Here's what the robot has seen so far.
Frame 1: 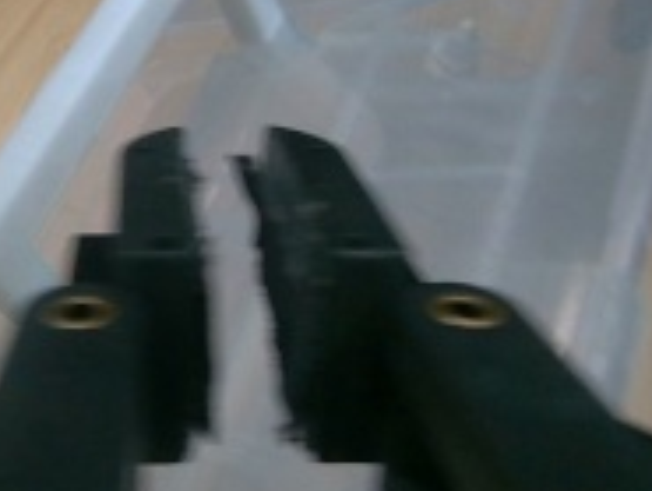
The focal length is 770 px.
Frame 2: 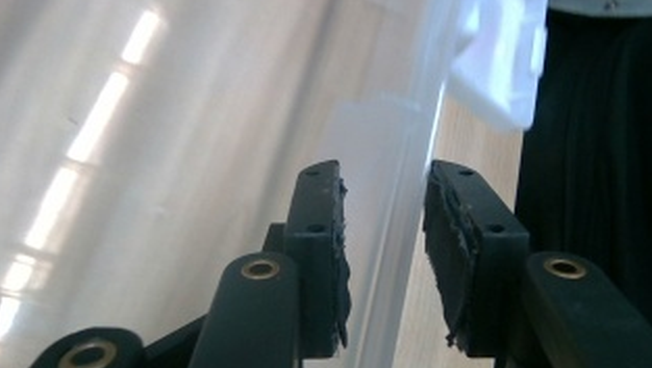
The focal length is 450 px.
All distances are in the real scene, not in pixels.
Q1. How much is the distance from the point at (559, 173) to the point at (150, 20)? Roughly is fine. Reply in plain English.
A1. I get 23 centimeters.

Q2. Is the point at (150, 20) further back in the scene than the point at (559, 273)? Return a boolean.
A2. true

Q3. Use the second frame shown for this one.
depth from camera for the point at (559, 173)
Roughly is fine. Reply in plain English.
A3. That's 25 centimeters.

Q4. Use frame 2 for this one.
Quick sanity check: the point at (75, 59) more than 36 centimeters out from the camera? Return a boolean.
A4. false

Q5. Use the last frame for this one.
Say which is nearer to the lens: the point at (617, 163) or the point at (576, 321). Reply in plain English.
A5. The point at (576, 321) is closer to the camera.

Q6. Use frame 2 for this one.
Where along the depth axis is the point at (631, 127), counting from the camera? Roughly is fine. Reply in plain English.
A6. Roughly 24 centimeters.

